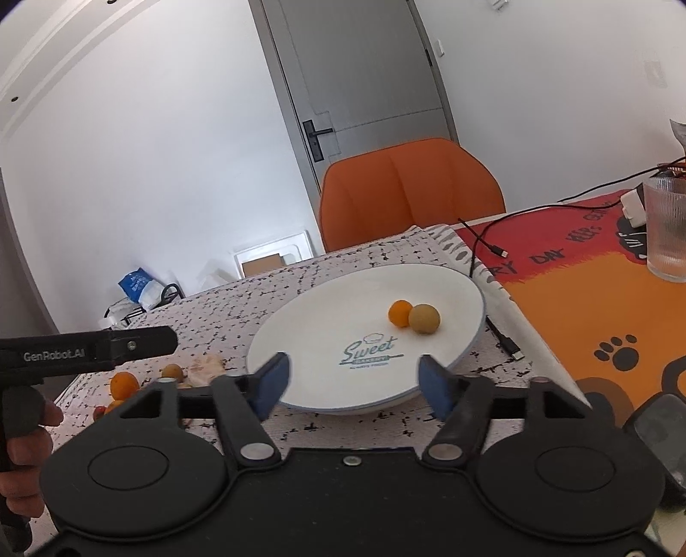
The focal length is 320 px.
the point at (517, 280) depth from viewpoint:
0.33 meters
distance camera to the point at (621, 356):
0.18 meters
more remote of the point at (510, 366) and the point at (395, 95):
The point at (395, 95)
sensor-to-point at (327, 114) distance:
1.54 meters
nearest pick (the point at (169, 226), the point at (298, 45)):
The point at (298, 45)
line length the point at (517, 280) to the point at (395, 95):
1.55 meters
